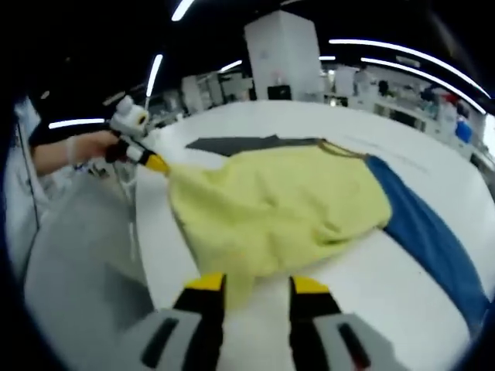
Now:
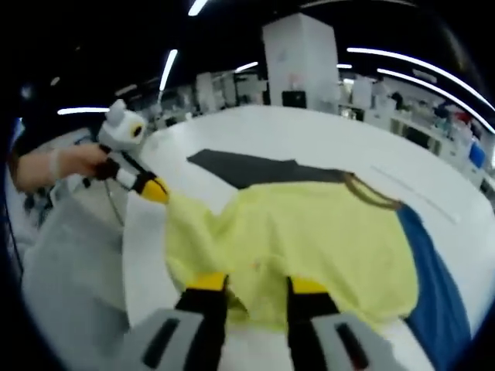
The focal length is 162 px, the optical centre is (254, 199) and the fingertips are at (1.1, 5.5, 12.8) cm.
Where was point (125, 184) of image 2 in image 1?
[133, 158]
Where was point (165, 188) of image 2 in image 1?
[168, 164]
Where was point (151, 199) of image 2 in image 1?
[156, 169]
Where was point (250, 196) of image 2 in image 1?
[237, 159]
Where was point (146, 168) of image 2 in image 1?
[150, 149]
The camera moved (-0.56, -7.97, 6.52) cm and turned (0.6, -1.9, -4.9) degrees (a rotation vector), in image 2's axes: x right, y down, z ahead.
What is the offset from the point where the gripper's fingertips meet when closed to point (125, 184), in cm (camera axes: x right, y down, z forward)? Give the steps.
Match in image 1: (133, 158)
Lens distortion: too large to triangulate
Depth ≈ 19.4 cm
Right of the camera ≈ -20.2 cm
Down from the camera ≈ -2.3 cm
From the fingertips = (right, down, depth) − fingertips = (-20.2, -2.3, 19.4) − (1.1, 5.5, 12.8) = (-21.3, -7.8, 6.6) cm
If I closed now, would that point be between the fingertips? no
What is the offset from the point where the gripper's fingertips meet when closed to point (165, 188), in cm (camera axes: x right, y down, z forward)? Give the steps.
Match in image 1: (168, 164)
Lens distortion: too large to triangulate
Depth ≈ 24.2 cm
Right of the camera ≈ -14.9 cm
Down from the camera ≈ -1.7 cm
From the fingertips = (right, down, depth) − fingertips = (-14.9, -1.7, 24.2) − (1.1, 5.5, 12.8) = (-16.0, -7.2, 11.4) cm
If I closed now, would that point be between the fingertips? no
